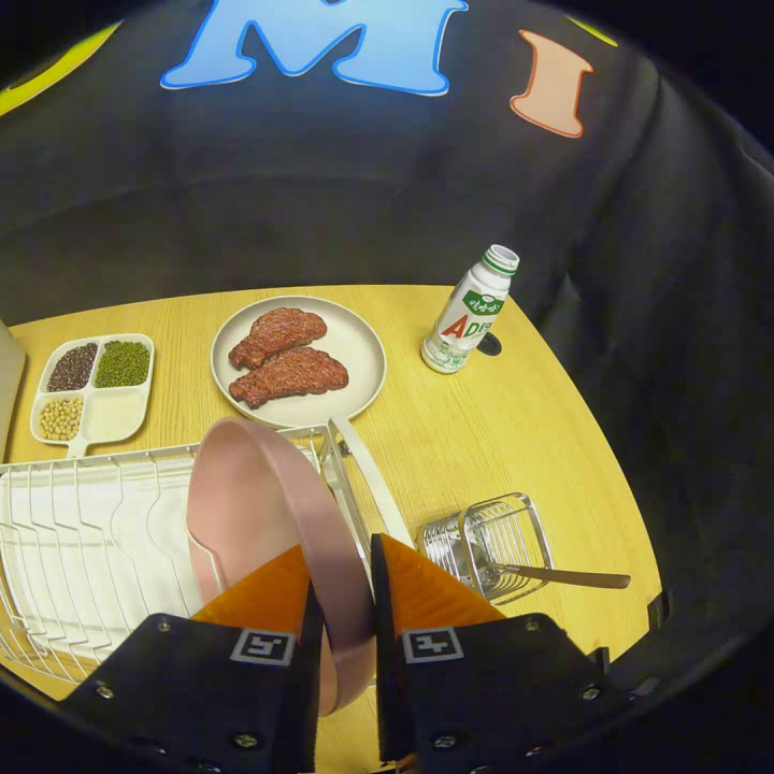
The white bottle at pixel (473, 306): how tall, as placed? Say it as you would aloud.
Twenty centimetres.
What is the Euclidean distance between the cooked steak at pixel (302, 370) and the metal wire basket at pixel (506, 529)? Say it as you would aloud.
Thirty centimetres.
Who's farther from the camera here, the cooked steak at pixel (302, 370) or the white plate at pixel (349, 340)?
The white plate.
